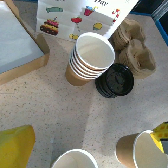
Prompt: Need to know: does aligning with the printed bag @ (75, 15) require a leftward move of the jaws?
1: No 2: Yes
Response: 2: Yes

Prompt: would 60 cm of forward travel leave the gripper short of the printed bag @ (75, 15)
1: No 2: Yes
Response: 1: No

